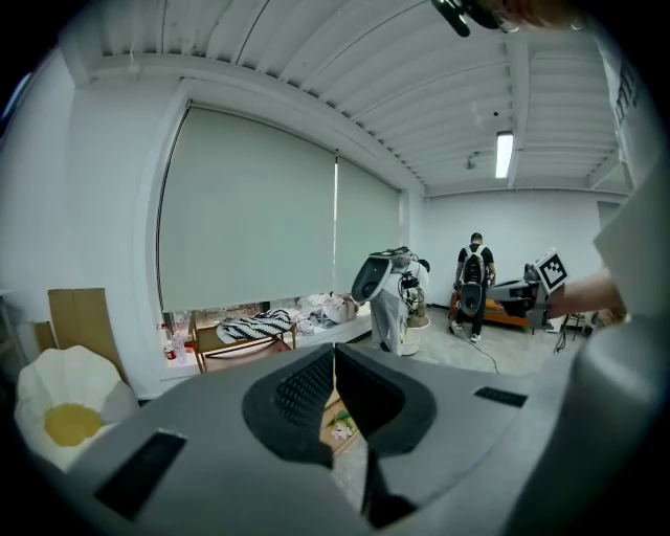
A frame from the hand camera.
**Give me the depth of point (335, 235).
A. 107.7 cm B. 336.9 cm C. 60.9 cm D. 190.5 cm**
D.

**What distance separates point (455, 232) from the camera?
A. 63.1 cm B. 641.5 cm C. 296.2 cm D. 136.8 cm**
C.

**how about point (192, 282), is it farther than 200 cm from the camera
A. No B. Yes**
A.

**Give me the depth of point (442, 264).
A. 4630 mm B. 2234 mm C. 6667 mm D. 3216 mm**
D.

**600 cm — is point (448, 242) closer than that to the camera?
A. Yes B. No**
A.

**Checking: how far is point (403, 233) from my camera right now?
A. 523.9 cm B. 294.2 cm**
B.

